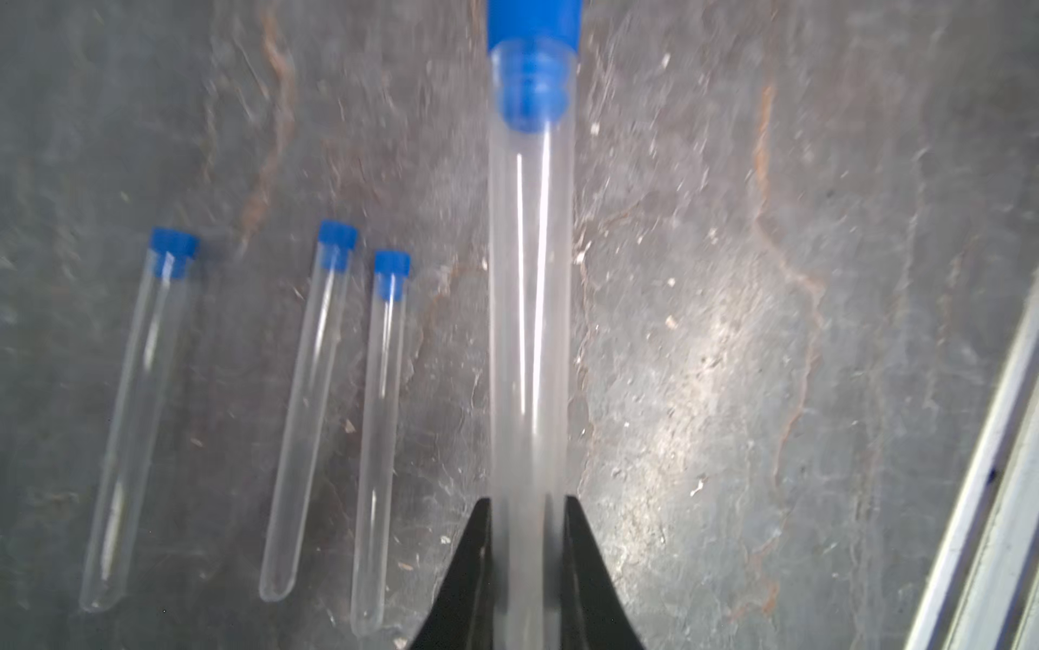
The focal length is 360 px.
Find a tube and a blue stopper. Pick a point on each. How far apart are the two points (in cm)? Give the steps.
Tube: pixel (160, 307), depth ≈ 17.7 cm
Blue stopper: pixel (175, 245), depth ≈ 17.3 cm
Offset in the image plane ≈ 3.0 cm
Depth offset = 17.7 - 17.3 = 0.4 cm
Straight-line distance = √(offset in the image plane² + depth offset²) = √(3.0² + 0.4²) = 3.0 cm
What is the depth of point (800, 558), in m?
0.172
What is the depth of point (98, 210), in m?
0.181
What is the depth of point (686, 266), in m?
0.183
